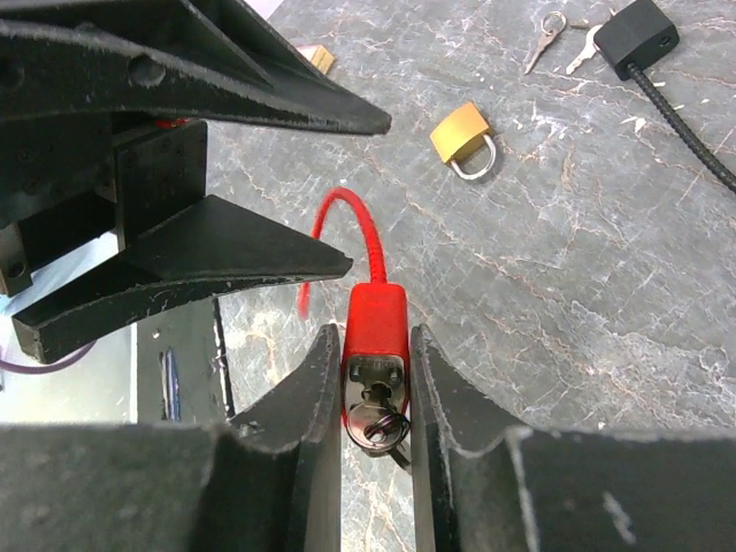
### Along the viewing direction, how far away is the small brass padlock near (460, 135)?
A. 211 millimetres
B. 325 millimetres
B.

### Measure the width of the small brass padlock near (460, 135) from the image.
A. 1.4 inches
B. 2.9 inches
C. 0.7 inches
A.

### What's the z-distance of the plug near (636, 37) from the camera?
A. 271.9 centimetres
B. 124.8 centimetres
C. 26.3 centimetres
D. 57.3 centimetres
C.

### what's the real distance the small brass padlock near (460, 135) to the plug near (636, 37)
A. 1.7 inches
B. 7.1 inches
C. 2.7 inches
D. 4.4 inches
D.

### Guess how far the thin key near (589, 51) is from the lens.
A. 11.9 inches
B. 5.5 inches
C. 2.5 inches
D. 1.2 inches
A.

